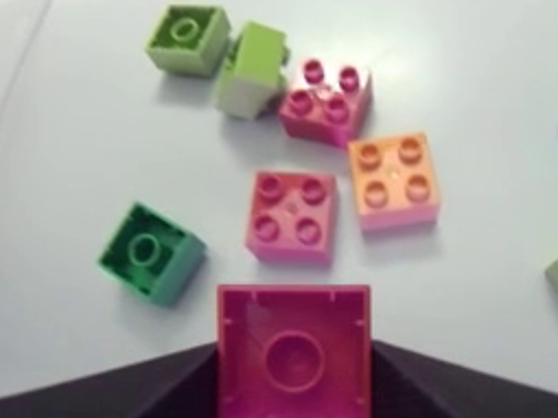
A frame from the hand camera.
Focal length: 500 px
Q1. If you stretched a string from the point at (333, 320) straight to the point at (246, 296), how long would it be? No need to be exact.
A1. 0.02 metres

Q2. Guess how far the point at (480, 182) is from the lens. No need to be exact.
A2. 0.20 metres

Q3. camera-to-point at (338, 265) minus camera-to-point at (333, 320)? No need to be exact.
A3. 0.09 metres

Q4. In terms of distance from the camera, does the point at (246, 296) exceed the point at (526, 362)?
A4. No

Q5. If I'm looking through this camera, how far away is the point at (93, 9)? No need to be exact.
A5. 0.29 metres

Q6. Between the point at (338, 265) and the point at (495, 254), what's the distance? No need to be exact.
A6. 0.06 metres

